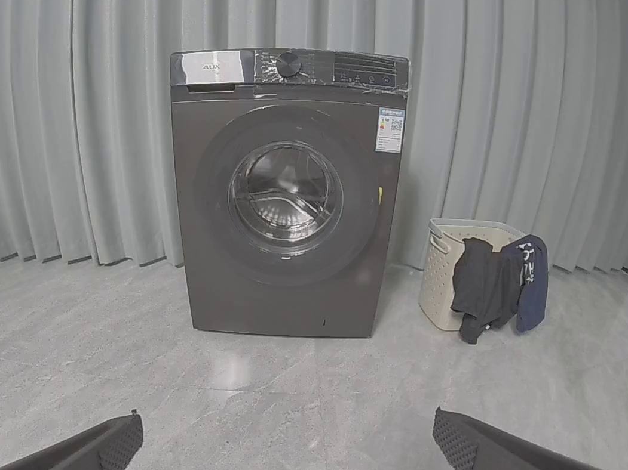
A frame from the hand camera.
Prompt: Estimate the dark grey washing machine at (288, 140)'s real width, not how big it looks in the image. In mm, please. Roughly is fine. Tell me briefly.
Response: I'd estimate 583 mm.

